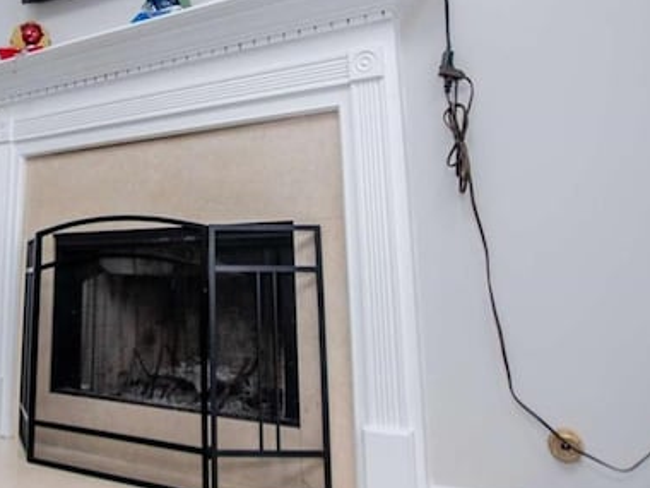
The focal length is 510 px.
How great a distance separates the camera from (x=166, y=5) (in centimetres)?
144

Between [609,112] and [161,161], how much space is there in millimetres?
1104

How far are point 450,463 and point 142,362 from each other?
0.87m

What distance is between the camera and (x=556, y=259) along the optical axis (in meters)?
1.16

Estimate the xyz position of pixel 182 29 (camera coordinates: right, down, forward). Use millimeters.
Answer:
(-401, -593, 1390)

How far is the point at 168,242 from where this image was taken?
1.34m

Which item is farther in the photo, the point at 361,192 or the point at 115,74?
the point at 115,74

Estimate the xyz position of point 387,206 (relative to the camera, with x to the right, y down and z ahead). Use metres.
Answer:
(0.13, -0.09, 1.23)

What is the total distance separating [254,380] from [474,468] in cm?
54

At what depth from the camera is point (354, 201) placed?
1.26 m

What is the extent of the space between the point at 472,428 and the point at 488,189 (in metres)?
0.53

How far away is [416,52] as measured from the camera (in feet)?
4.30

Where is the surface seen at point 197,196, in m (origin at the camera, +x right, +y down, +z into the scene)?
(-0.37, -0.14, 1.43)

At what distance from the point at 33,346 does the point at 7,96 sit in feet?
3.09

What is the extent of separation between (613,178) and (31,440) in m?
1.59

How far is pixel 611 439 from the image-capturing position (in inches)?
43.1

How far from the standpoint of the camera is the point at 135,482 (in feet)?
4.03

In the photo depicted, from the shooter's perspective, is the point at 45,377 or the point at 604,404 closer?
the point at 604,404

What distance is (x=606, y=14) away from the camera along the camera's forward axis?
1.19 meters

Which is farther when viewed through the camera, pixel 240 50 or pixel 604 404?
pixel 240 50

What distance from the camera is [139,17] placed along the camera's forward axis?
57.1 inches
